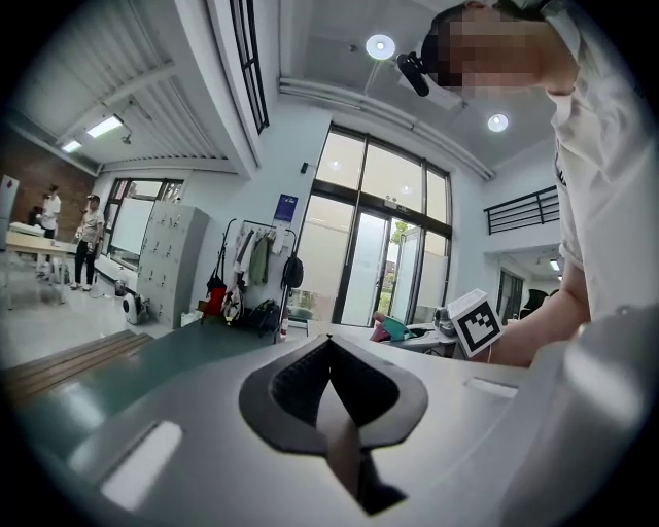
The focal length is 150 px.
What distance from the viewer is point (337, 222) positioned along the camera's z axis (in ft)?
9.067

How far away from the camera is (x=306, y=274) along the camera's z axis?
103.29 inches

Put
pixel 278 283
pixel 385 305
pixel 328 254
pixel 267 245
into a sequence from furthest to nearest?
pixel 385 305
pixel 328 254
pixel 278 283
pixel 267 245

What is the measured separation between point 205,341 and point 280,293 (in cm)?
116.7

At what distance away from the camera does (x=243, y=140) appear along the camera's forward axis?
5.227 ft

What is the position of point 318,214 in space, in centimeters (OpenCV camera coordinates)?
(-16.5, -83.2, 270.7)

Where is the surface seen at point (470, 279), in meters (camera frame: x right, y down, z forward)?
(3.340, 0.430, 2.913)

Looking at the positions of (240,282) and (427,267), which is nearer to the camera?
(240,282)

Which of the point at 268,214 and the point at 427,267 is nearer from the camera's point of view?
the point at 268,214

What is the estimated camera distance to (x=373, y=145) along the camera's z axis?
9.818ft

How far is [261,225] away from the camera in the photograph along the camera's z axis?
2.053 metres

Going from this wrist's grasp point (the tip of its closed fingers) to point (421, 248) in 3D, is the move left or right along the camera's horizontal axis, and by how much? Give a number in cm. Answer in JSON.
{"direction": "right", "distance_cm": 194.2}

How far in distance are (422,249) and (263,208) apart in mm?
3119

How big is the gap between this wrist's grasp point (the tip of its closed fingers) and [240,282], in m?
2.203

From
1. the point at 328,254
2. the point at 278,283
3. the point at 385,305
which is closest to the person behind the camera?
the point at 278,283

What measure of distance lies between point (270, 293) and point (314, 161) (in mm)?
2338

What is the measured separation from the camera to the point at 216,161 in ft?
6.763

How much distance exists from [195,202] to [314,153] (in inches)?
87.91

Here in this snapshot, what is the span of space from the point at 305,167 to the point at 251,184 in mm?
924

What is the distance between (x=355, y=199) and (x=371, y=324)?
7.779 ft

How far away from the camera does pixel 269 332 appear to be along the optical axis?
192.1 centimetres

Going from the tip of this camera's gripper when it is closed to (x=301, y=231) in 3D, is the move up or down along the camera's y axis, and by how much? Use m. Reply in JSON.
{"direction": "up", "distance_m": 0.559}

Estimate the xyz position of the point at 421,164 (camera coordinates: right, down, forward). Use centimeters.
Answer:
(235.0, -244.3, 320.0)

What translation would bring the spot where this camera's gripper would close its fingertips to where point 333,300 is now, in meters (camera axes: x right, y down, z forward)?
(0.082, 0.628, 2.574)

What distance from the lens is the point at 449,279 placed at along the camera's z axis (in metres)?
3.013

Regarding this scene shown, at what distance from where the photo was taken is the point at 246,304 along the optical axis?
2122mm
